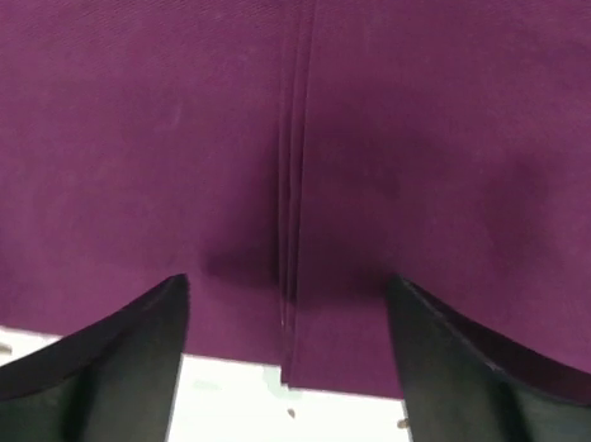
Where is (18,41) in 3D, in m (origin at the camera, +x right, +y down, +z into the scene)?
(-0.076, -0.049, 0.136)

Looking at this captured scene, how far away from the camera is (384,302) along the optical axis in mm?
158

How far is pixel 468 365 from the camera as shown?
83mm

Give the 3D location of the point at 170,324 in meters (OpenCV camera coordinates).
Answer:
(-0.032, 0.027, 0.128)

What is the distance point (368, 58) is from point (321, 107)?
0.057 ft

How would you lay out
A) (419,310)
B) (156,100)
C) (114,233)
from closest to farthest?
(419,310) < (156,100) < (114,233)

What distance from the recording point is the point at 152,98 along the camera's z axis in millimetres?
135

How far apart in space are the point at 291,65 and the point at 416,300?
0.225 feet

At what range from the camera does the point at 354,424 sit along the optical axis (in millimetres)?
208

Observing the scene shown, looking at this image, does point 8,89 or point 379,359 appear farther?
point 379,359

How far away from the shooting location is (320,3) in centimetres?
12.4

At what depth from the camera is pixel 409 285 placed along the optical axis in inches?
5.21

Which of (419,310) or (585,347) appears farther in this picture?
(585,347)

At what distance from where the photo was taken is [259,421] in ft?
0.70

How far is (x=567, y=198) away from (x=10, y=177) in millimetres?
162

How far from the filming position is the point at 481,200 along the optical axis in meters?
0.13

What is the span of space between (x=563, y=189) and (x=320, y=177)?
6.4cm
